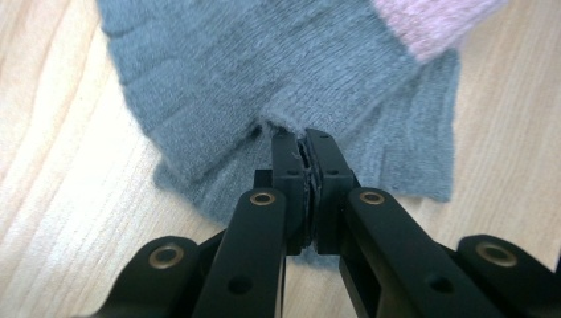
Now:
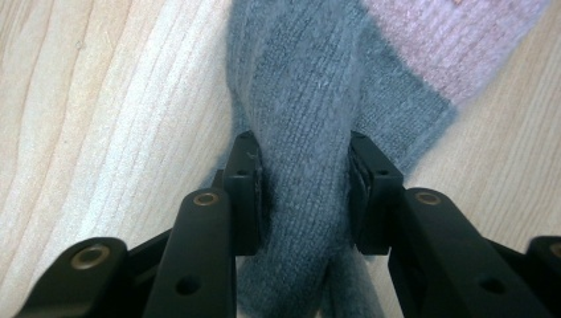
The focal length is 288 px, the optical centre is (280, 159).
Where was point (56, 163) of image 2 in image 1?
[70, 118]
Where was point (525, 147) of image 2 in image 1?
[503, 122]
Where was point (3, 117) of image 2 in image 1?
[22, 72]
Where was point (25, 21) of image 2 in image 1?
out of view
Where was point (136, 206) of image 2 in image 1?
[147, 160]
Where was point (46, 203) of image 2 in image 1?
[58, 155]
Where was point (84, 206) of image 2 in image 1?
[95, 159]
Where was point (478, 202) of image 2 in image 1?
[464, 168]
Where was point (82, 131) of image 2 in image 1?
[98, 89]
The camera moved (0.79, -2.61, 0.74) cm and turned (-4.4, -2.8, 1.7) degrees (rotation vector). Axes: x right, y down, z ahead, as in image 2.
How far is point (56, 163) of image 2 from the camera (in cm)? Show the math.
Match in image 1: (70, 118)
Lens distortion: small
Without the rotation = (70, 118) rotated by (4.4, 2.8, -1.7) degrees = (87, 103)
Parallax in y = 103 - 163 = -60 px
Pixels from centre = 103 - 159 = -56 px
Depth = (focal length * move down - pixels from centre * move ahead) / parallax = (288 * (-2.61) - (-56) * 0.74) / (-60) = (-751.68 - (-41.44)) / (-60) = -710.24 / (-60) = 11.8 cm
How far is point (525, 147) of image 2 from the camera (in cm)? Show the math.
Match in image 1: (503, 122)
Lens distortion: small
Without the rotation = (503, 122) rotated by (4.4, 2.8, -1.7) degrees = (528, 90)
Parallax in y = 90 - 147 = -57 px
Pixels from centre = 90 - 159 = -69 px
Depth = (focal length * move down - pixels from centre * move ahead) / parallax = (288 * (-2.61) - (-69) * 0.74) / (-57) = (-751.68 - (-51.06)) / (-57) = -700.62 / (-57) = 12.3 cm
